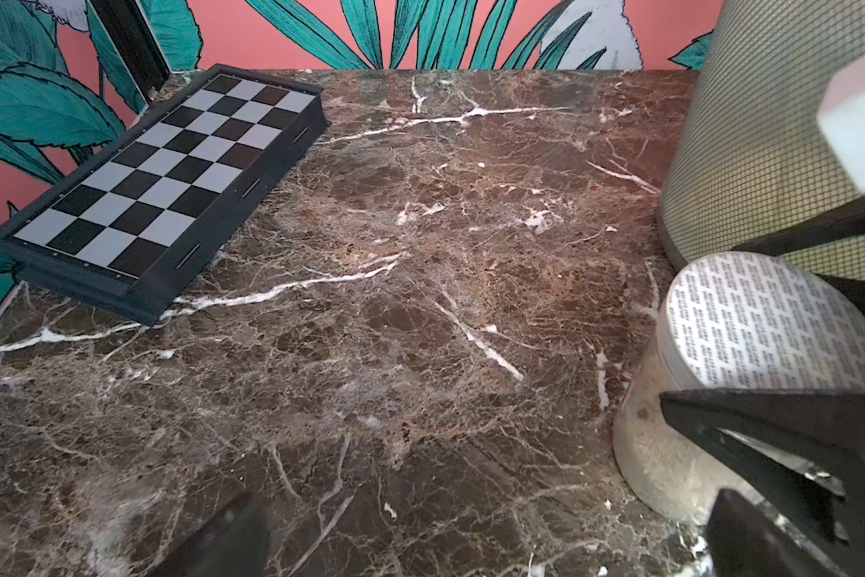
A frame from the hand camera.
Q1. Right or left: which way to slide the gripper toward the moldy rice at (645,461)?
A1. Right

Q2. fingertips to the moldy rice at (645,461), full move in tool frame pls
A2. Right: 0.084 m, down: 0.104 m and forward: 0.100 m

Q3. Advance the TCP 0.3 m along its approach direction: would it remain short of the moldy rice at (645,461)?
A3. No

